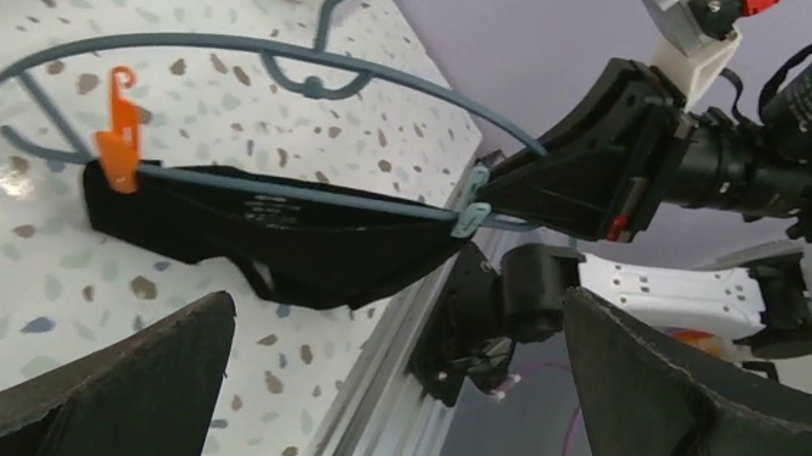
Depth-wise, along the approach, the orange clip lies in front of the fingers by 15.0 cm.
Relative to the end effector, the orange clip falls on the left.
